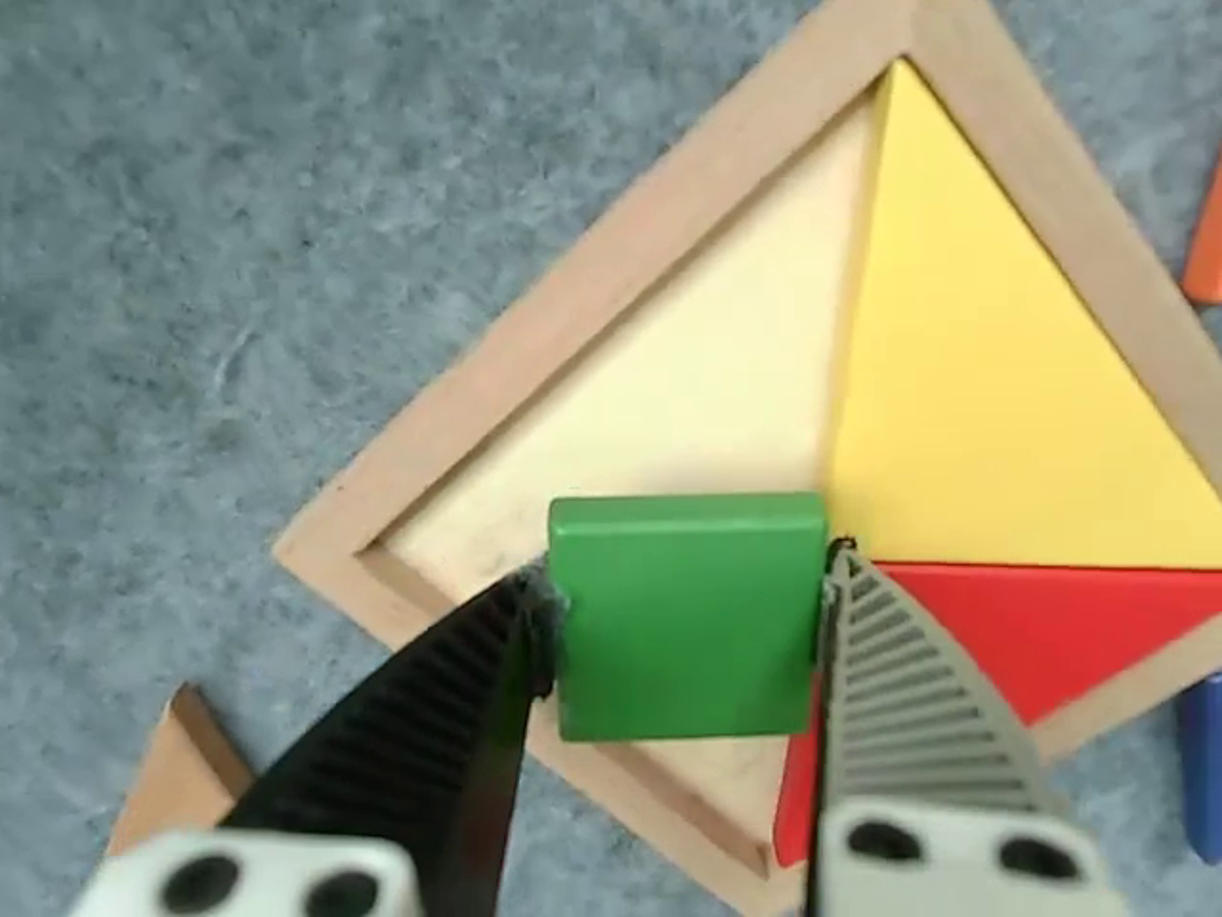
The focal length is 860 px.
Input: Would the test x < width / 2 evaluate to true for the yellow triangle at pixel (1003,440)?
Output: no
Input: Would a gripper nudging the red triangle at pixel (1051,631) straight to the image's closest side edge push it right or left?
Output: right
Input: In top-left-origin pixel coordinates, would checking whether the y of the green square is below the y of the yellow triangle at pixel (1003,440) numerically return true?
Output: no
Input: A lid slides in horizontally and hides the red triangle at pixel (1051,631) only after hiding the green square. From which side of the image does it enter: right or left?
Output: left
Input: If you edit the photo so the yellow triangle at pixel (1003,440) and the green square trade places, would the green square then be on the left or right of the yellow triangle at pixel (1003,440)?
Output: right
